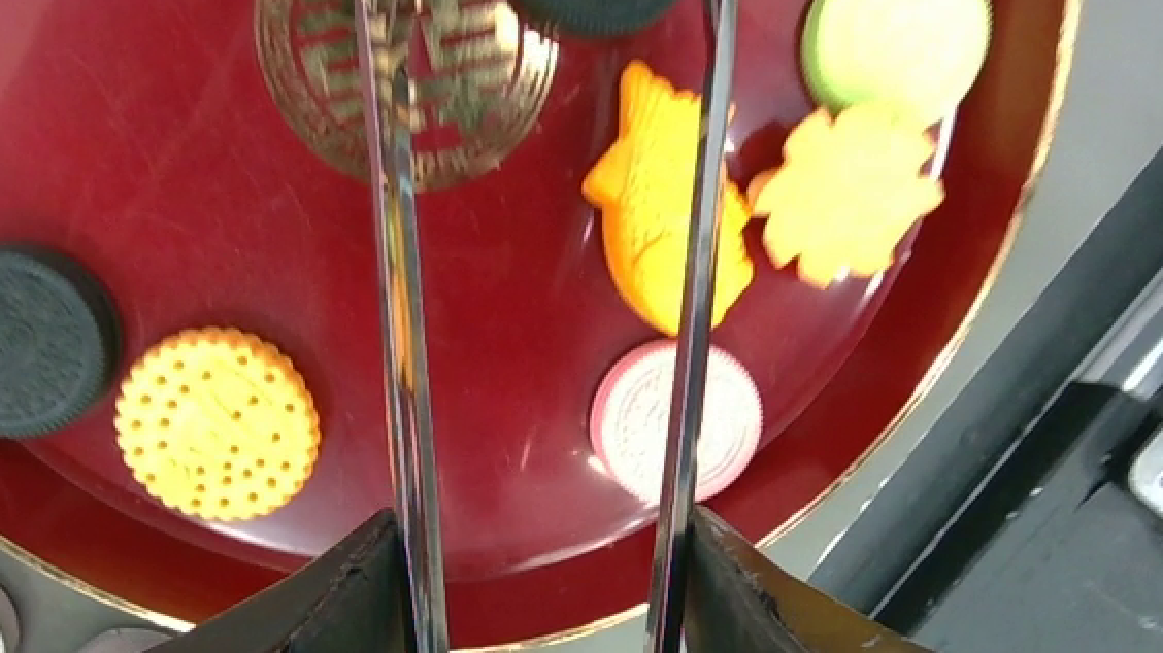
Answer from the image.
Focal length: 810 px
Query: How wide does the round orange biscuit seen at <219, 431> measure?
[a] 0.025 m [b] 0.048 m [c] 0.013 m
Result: b
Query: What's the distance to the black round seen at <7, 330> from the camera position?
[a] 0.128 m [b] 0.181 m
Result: b
